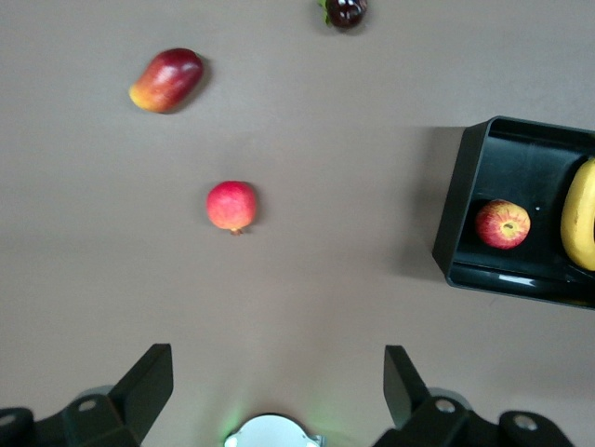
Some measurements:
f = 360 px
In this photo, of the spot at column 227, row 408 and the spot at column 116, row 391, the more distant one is the spot at column 227, row 408.
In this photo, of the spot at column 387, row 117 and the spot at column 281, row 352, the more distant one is the spot at column 281, row 352.
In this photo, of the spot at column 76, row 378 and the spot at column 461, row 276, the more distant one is the spot at column 76, row 378.
